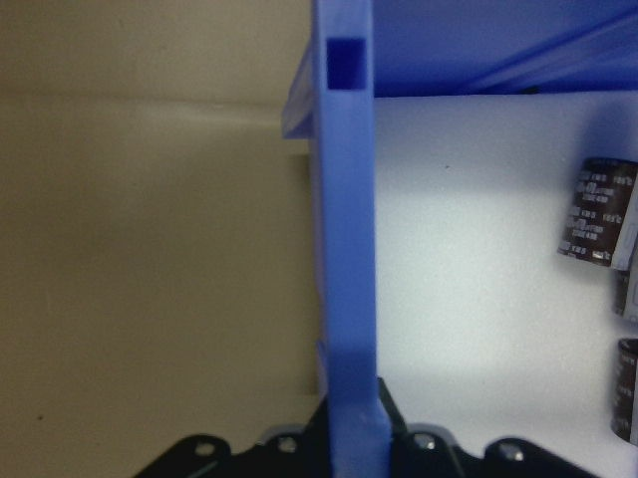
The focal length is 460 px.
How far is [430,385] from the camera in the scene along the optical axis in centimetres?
27.4

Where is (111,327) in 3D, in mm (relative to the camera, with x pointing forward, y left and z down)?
(274, 126, 53)

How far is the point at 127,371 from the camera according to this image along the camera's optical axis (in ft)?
0.912

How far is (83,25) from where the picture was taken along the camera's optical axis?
0.252 meters

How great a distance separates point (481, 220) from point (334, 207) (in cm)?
18.0

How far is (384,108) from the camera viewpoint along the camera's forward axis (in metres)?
0.249

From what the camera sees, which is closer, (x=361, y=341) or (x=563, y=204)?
(x=361, y=341)

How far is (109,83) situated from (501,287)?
251mm

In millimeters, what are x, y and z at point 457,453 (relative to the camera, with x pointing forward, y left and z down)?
(110, -32, 52)

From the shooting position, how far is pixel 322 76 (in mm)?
99

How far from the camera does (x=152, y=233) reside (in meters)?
0.268

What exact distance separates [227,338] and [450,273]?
0.137 m

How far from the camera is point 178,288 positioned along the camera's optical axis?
273 millimetres

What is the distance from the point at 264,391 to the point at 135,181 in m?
0.148

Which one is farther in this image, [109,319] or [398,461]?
[109,319]

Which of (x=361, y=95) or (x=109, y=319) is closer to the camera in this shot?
(x=361, y=95)

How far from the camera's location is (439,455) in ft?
0.355

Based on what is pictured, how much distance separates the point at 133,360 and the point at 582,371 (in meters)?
0.270

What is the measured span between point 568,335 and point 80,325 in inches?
11.38

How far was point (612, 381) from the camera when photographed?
0.905 ft

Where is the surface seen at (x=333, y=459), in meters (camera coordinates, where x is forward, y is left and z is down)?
(0.113, -0.003, 0.055)
